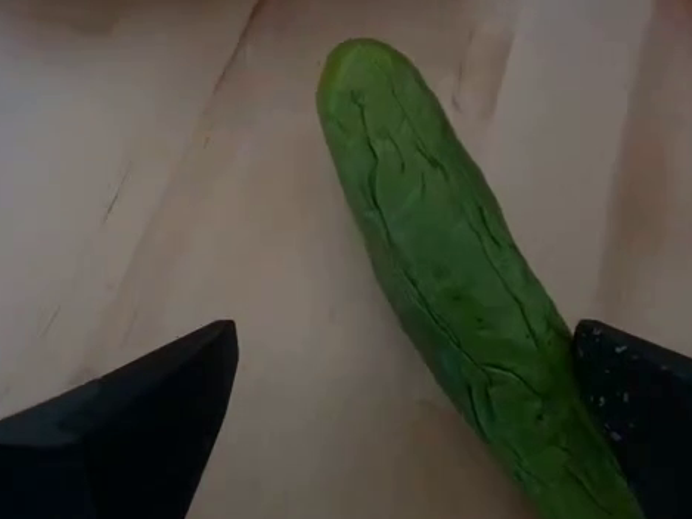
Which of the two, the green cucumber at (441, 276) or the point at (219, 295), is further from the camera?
The point at (219, 295)
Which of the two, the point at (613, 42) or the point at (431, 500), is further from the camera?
The point at (613, 42)
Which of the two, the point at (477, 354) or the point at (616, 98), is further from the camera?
The point at (616, 98)
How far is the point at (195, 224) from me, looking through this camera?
13.4 cm
